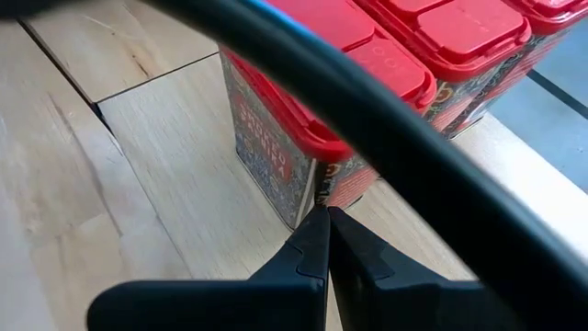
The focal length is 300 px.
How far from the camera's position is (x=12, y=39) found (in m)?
0.24

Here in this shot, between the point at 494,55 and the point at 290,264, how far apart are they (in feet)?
0.30

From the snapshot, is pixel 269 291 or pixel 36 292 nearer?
pixel 269 291

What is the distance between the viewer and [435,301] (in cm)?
3.6

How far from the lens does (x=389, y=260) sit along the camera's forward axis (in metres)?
0.07

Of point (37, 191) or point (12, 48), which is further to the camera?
point (12, 48)

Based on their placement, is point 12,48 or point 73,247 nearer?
point 73,247

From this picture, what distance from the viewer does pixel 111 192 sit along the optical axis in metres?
0.19

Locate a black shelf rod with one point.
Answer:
(395, 138)

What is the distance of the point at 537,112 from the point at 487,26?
1.70m

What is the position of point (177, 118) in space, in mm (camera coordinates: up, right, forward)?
(28, -69, 168)

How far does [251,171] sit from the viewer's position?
0.15 m

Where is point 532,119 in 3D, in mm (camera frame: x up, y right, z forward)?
(228, 1085, 1377)

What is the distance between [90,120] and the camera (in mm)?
214

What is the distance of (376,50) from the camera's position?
87 millimetres

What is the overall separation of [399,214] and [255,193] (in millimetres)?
74

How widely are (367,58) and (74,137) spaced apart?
215 millimetres

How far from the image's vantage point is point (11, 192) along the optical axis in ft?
0.61
